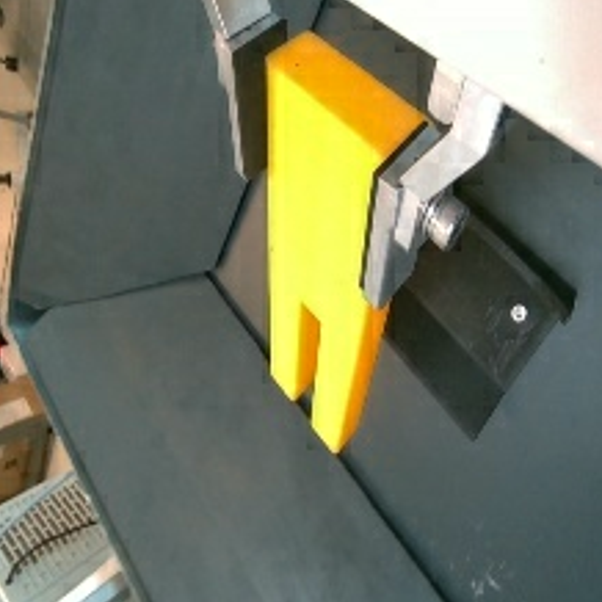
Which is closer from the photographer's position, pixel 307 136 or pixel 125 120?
pixel 307 136

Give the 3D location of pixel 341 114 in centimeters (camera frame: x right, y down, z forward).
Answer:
(1.2, -4.0, 12.4)

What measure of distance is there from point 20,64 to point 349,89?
101.72 inches

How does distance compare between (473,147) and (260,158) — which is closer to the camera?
(473,147)

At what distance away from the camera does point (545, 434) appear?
33.4cm

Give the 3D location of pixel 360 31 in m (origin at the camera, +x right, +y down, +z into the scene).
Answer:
(0.053, -0.180, 0.380)

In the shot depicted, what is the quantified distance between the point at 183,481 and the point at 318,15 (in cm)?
36.6

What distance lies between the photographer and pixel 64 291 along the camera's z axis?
0.505m

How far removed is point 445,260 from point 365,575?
226 millimetres

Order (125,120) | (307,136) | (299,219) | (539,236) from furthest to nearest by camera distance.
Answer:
1. (125,120)
2. (539,236)
3. (299,219)
4. (307,136)

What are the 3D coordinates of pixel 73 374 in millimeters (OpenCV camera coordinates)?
(-257, 62, 482)

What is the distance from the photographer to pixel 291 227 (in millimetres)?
165

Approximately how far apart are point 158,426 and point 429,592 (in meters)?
0.292

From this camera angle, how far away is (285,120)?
13.8cm

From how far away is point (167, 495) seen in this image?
1.416 feet

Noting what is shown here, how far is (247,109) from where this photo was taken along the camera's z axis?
140 mm

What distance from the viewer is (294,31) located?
39.9 centimetres

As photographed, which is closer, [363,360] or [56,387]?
[363,360]

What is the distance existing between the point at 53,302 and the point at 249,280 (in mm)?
241

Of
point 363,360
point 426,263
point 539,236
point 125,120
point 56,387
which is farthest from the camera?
point 56,387

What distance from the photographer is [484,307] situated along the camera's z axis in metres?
0.342

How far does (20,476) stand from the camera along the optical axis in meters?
2.311

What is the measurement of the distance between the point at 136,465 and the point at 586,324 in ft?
1.364
